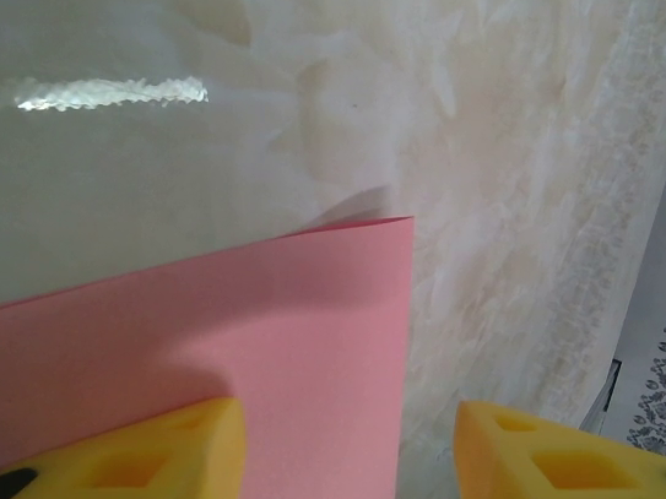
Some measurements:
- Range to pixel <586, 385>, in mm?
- 472 millimetres.
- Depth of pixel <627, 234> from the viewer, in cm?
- 39.7 centimetres.
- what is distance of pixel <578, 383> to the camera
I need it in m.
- 0.426 metres.
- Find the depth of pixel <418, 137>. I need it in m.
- 0.119 metres.
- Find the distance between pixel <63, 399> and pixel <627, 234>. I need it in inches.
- 17.2 inches.
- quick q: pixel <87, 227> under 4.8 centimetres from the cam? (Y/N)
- N.
